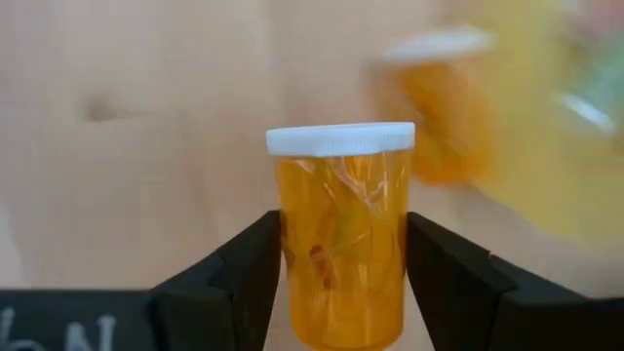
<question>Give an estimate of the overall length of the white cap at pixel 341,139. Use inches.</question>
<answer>1.7 in.</answer>
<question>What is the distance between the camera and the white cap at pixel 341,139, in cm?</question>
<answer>8.6 cm.</answer>
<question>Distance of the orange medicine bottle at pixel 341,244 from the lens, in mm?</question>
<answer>90 mm.</answer>
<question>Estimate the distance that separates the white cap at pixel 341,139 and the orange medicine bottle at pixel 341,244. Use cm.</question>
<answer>3.0 cm.</answer>
